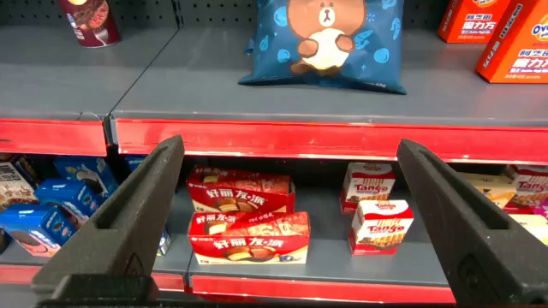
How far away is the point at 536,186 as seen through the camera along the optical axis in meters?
0.687

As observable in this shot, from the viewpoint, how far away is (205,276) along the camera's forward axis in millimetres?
662

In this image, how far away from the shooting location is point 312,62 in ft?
1.110

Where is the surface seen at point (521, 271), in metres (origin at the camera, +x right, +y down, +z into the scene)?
(0.058, 0.028, 0.065)

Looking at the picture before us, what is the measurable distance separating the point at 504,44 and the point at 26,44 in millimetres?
759

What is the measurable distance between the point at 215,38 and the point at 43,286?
48.0 centimetres

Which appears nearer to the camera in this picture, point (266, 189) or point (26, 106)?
point (26, 106)

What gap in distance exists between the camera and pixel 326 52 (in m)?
0.335

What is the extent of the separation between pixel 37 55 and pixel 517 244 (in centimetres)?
61.7

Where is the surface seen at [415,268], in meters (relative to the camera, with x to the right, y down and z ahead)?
(0.337, 0.270, 0.656)

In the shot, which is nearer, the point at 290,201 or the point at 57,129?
the point at 57,129

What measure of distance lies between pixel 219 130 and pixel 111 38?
30.5cm

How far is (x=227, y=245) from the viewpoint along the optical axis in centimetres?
61.7

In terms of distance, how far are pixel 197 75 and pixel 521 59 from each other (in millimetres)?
440

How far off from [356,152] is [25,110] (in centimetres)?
39.8

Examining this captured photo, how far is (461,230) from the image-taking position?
0.081m

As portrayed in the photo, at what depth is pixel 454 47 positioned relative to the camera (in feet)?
1.636

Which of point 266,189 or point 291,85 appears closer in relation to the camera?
point 291,85

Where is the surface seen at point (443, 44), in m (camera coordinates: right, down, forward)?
(0.316, -0.203, 0.513)

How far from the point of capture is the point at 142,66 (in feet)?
1.343

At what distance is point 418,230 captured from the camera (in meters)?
0.713
